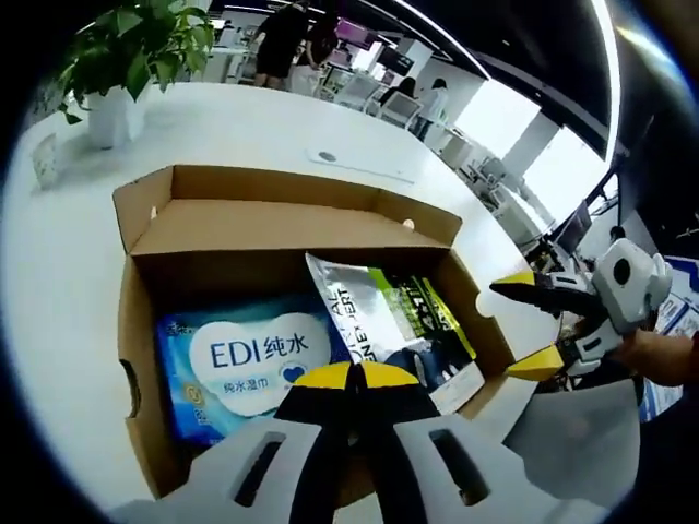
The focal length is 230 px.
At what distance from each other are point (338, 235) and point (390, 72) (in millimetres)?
4142

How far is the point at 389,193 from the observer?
0.338m

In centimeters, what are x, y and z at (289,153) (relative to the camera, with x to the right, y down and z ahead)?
(-13.1, -20.9, 40.4)

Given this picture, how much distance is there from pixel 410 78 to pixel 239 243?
3347 mm

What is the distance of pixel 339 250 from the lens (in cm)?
17.0

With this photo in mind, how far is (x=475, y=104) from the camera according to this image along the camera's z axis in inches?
161.93

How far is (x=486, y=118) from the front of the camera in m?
4.013

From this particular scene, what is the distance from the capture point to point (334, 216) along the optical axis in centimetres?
26.7

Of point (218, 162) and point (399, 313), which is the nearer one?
point (399, 313)

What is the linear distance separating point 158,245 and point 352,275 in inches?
5.46

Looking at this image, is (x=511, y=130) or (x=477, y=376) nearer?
(x=477, y=376)

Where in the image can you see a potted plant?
(119, 61)

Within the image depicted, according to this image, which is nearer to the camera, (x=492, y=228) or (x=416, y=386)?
(x=416, y=386)

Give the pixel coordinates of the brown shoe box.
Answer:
[147,328]

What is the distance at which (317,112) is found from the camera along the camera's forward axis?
0.655m

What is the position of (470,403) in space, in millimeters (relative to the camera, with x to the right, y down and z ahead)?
(96, 122, 152)

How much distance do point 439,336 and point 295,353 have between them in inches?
4.82

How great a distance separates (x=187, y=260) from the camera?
11.3cm

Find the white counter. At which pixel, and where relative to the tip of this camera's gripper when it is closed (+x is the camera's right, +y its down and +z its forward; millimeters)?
(251,126), offset (-237, -356, 297)

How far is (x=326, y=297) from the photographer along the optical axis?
5.47 inches
